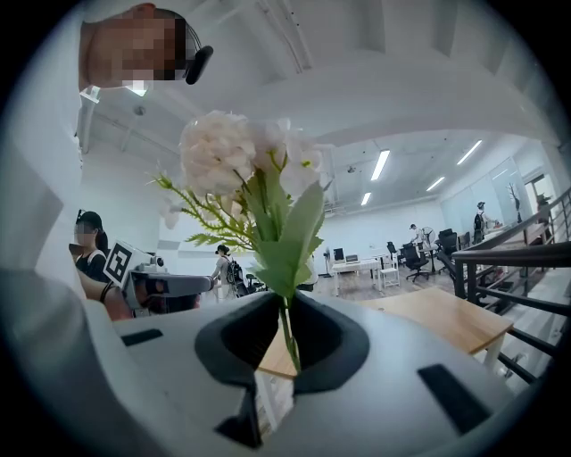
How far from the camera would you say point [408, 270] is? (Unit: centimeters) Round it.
Its depth is about 339 centimeters.
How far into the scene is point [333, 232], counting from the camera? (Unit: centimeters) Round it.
Around 567 centimeters.
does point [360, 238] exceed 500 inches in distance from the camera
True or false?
False.
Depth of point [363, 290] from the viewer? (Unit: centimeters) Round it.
Maybe 295 centimeters.
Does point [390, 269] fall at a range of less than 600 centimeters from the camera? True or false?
True.
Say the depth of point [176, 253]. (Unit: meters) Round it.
It's 2.00 meters away.
